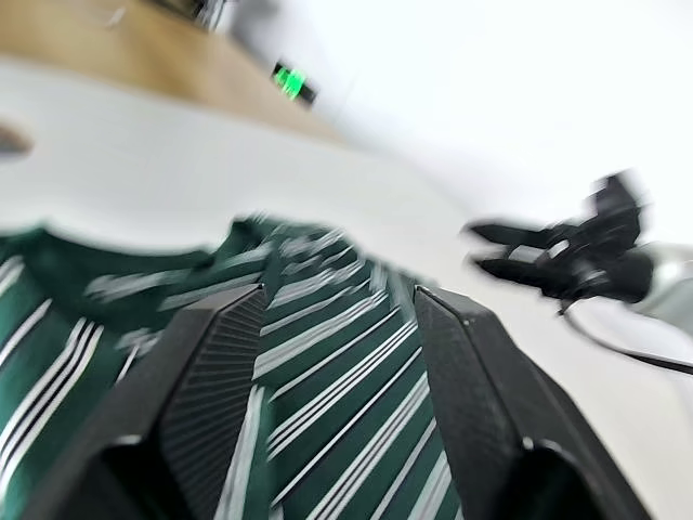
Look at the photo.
**What's the distance from my viewpoint to the spot at (167, 302)?**
17 cm

**Quick one: depth of the spot at (601, 210)?**
24 cm

**At what distance from the camera does the spot at (292, 325) appear?**
21 cm

**Compare the depth of the spot at (18, 430) and the spot at (25, 257); which is closer to the camera?**
the spot at (18, 430)

**What's the depth of the spot at (52, 315) in this frame?**
14 cm

**The spot at (303, 242) — depth?**
28 cm

